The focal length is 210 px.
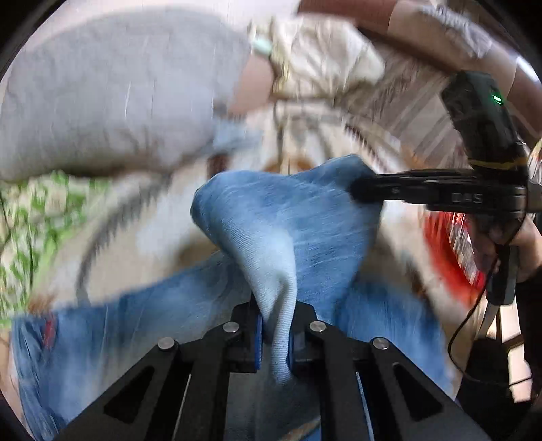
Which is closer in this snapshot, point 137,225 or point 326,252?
point 326,252

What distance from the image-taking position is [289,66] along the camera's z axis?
421 mm

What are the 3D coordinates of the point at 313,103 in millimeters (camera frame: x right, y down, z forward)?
(131, -384, 525)

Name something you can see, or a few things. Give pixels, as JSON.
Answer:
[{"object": "jeans", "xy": [291, 217]}]

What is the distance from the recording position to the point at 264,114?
0.463 meters

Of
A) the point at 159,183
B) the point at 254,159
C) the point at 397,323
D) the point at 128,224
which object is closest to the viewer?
the point at 397,323

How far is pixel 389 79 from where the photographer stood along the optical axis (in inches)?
15.80

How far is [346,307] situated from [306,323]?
0.118m

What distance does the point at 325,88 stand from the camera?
48.1cm

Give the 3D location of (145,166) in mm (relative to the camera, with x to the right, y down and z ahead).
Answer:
(-212, -113, 297)

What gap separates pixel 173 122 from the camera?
0.248m

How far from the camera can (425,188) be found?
103 mm

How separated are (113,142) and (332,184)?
0.975 feet

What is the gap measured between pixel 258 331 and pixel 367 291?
153 mm

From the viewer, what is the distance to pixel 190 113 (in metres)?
0.258

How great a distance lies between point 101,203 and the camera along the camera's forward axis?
0.834 feet

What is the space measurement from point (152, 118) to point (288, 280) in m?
0.286

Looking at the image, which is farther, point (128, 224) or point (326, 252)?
point (128, 224)
